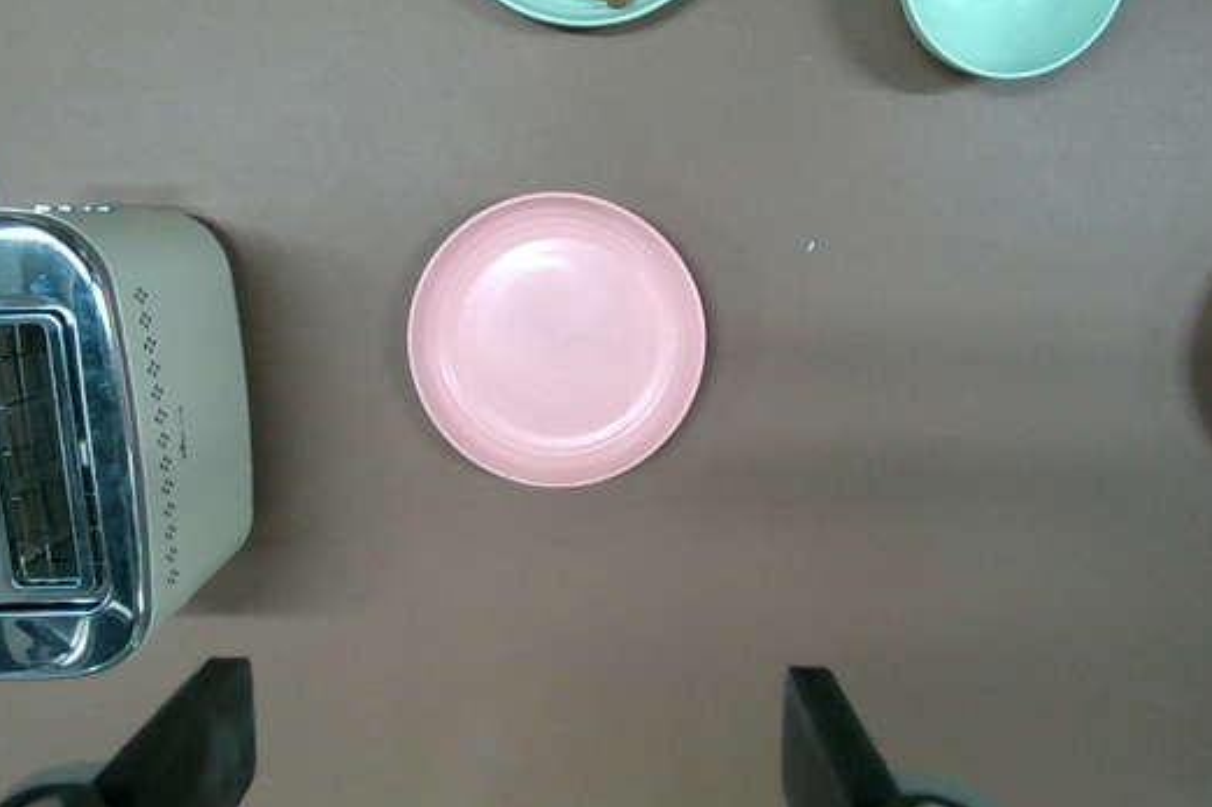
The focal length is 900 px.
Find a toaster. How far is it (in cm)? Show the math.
Location: (82, 324)
Edge pixels: (23, 209), (58, 675)
Size in the image = √((58 - 23)² + (675 - 209)²) = 467 px
Actual size ≈ 24.9 cm
Depth = focal length · actual size / size in the image = 900 · 24.9 / 467 = 48.0 cm
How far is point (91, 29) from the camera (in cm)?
59.0
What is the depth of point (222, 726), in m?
0.139
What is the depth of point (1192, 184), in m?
0.600
